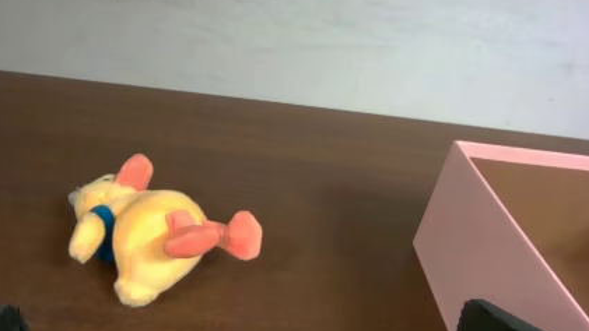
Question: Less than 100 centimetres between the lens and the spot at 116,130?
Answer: yes

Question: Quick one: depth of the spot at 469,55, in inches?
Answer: 24.0 inches

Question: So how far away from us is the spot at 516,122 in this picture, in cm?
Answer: 66.6 centimetres

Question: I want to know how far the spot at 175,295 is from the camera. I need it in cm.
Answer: 30.9 centimetres

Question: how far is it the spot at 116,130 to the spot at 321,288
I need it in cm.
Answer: 29.3 centimetres

